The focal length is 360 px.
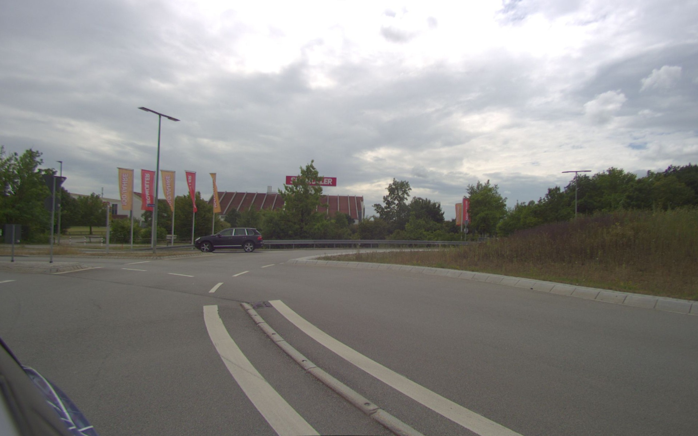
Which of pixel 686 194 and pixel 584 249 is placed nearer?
pixel 584 249

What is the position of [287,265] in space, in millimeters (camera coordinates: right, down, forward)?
(-2494, 2093, 16204)

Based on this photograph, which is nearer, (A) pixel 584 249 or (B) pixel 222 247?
(A) pixel 584 249

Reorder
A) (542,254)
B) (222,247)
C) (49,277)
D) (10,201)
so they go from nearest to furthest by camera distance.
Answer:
(49,277) < (542,254) < (222,247) < (10,201)

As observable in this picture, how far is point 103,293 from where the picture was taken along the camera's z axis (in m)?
8.24

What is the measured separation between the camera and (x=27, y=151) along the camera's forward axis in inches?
1595

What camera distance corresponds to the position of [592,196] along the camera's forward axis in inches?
2587

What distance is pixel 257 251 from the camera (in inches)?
1000

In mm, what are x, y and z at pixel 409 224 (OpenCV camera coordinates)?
(9238, 1102, 51109)

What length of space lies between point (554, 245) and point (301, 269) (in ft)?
36.0

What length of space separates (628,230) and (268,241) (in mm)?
20103

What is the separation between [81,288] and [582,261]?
53.6 ft

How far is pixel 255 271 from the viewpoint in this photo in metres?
13.2

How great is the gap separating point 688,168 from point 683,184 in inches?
199

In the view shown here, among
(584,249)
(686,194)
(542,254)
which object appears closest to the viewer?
(584,249)

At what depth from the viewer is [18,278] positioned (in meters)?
10.8

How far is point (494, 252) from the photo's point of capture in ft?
56.3

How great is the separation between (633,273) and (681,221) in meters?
4.61

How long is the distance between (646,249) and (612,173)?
208 ft

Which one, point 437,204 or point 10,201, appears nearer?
point 10,201

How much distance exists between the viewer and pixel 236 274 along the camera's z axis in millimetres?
12018

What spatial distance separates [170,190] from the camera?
122ft

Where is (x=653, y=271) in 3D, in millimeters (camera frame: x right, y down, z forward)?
(9916, 1705, 11618)
